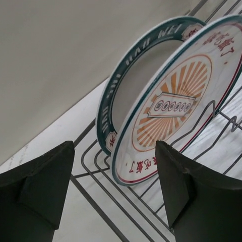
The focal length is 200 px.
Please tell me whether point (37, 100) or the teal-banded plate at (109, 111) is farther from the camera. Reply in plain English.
Between point (37, 100) and the teal-banded plate at (109, 111), the object deeper in the scene is point (37, 100).
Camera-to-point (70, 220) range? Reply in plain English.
Measured from the camera, point (70, 220) is 32.0 cm away.
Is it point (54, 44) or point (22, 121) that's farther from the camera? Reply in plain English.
As for point (54, 44) and point (22, 121), the farther away is point (22, 121).
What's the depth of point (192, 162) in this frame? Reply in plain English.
Point (192, 162) is at a depth of 9.8 cm.
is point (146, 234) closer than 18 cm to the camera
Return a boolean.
false
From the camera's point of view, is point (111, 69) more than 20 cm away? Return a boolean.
true
